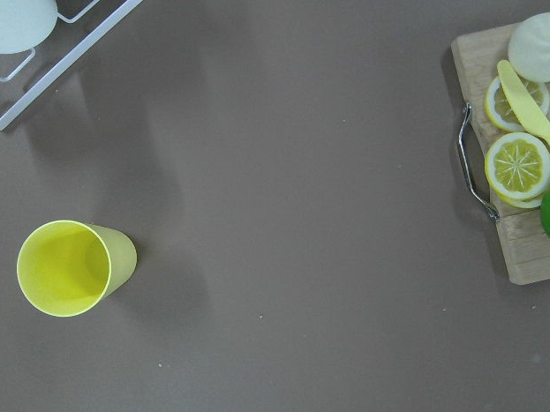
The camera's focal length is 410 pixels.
Looking through the camera, the point at column 475, row 357 is about 0.385 meters away.
Along the camera's viewing axis, the point at column 295, row 22 is 0.405 meters out.
The point at column 253, row 333 has a depth from the camera of 0.395 meters.
Looking through the camera, the point at column 22, row 401 is about 0.402 meters away.
Measured from the camera, the point at column 285, row 158 is 0.400 meters away.
